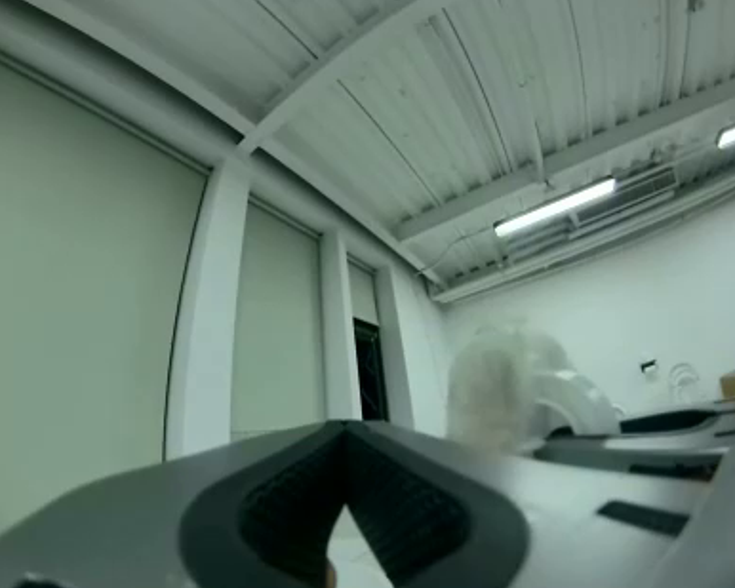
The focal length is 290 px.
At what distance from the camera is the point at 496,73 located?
147.7 centimetres

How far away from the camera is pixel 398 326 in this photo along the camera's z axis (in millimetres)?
2699

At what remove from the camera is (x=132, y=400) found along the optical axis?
3.060 feet

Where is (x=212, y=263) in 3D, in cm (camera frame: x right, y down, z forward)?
(-75.1, -14.5, 127.3)

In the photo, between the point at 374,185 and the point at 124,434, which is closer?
the point at 124,434

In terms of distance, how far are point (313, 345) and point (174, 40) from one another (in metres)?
2.029

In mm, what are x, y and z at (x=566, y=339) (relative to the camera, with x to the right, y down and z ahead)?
(2416, 568, 3122)

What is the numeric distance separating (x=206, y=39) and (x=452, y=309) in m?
3.885

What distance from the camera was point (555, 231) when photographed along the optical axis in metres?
3.027

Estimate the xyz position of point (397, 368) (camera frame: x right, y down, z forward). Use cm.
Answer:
(27.2, 68.1, 258.7)

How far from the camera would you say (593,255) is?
313.9 cm

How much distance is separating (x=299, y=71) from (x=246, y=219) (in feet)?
3.190

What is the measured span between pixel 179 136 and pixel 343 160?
114.2 centimetres

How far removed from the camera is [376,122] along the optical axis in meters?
1.760

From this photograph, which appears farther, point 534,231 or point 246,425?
point 534,231

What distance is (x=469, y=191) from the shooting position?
250.2 cm

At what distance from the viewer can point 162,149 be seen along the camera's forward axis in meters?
1.283

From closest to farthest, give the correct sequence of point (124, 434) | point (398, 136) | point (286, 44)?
point (124, 434) → point (286, 44) → point (398, 136)

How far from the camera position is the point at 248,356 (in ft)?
4.908

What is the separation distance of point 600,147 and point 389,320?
2450 mm

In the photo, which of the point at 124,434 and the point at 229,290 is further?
the point at 229,290

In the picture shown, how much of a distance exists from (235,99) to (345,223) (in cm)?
128.7

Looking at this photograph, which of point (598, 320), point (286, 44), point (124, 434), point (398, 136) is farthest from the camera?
point (598, 320)
